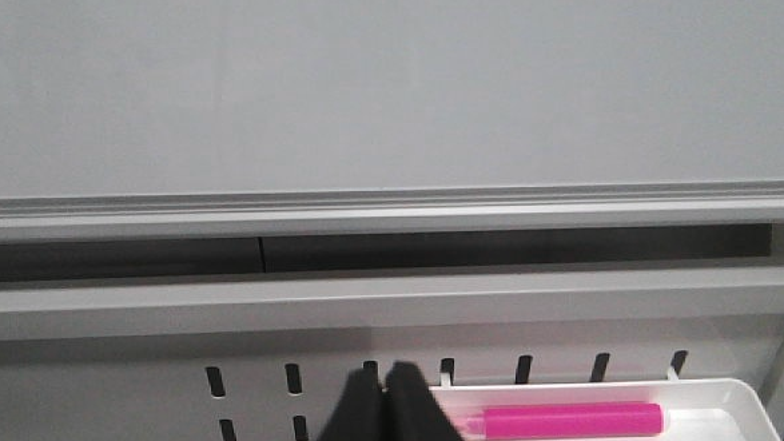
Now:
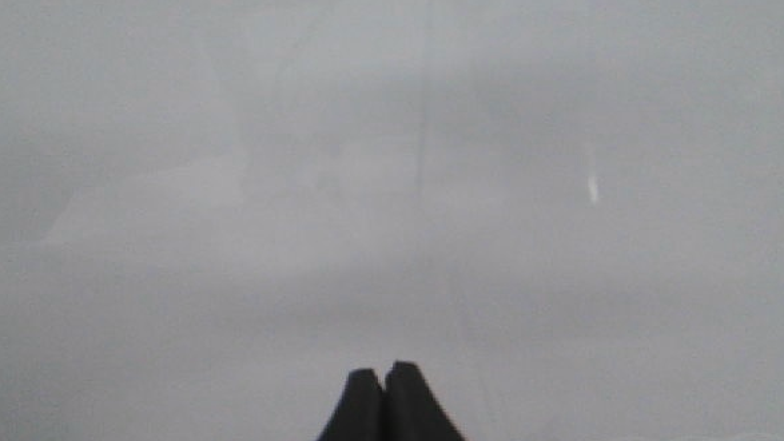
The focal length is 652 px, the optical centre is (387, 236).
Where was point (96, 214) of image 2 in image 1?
out of view
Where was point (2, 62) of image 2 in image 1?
out of view
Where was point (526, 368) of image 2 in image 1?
[293, 37]
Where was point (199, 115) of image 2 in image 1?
out of view
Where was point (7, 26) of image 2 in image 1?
out of view
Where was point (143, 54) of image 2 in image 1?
out of view
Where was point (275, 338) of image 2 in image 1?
out of view
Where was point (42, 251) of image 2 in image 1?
out of view
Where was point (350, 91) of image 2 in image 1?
out of view
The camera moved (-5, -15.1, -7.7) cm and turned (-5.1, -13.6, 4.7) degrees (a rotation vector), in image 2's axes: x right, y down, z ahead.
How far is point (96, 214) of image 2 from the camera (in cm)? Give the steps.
Match in image 1: out of view, so can't triangulate
Depth ~ 26.4 cm
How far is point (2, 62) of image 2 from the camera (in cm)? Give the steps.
Match in image 1: out of view, so can't triangulate
Depth ~ 22.8 cm
